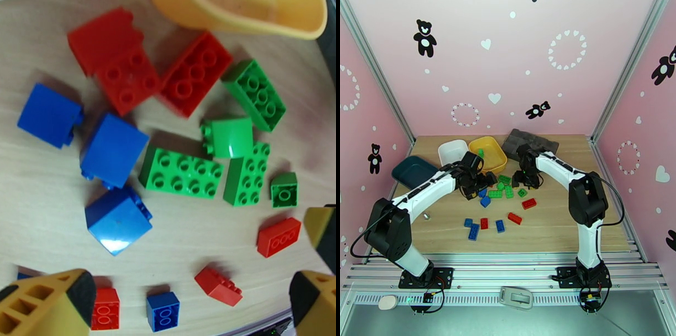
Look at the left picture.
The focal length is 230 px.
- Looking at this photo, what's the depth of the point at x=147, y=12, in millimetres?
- 149 mm
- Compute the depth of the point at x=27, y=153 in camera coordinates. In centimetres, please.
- 14.6 cm
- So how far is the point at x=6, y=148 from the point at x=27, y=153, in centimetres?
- 1.9 cm
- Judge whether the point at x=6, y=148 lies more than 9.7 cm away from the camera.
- yes
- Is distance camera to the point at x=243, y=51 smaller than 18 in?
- yes
